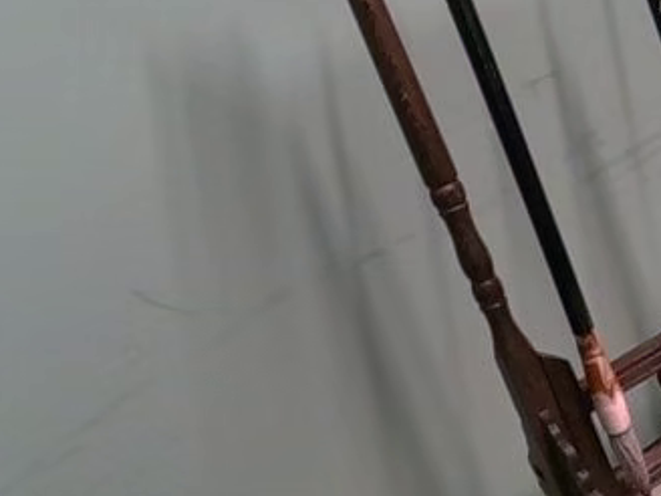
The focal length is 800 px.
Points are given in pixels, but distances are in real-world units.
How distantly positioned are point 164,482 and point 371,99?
0.923 ft

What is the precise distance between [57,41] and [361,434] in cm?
31.5

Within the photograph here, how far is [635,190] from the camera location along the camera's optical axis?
22.20 inches

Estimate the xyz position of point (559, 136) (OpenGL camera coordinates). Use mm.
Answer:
(163, 80, -547)

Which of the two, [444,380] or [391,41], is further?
[444,380]

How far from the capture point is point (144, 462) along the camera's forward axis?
525mm

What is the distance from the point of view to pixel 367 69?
1.740ft

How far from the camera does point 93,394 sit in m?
0.52

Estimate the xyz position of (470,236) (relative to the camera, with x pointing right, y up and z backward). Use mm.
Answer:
(67, 5, -371)

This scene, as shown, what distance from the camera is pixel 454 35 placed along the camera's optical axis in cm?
52.8

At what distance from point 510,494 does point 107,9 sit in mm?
427

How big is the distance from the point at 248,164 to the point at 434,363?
0.19 meters

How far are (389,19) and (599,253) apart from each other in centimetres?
29.0

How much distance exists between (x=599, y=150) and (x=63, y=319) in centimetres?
37.5

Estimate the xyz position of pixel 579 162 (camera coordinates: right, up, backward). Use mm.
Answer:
(179, 62, -552)

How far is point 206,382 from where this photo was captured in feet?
1.73

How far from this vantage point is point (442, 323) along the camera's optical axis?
1.819 ft

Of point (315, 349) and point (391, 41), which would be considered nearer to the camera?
point (391, 41)

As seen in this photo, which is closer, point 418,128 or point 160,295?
point 418,128

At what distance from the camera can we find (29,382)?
1.671 ft

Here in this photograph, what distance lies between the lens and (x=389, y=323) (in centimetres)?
54.8
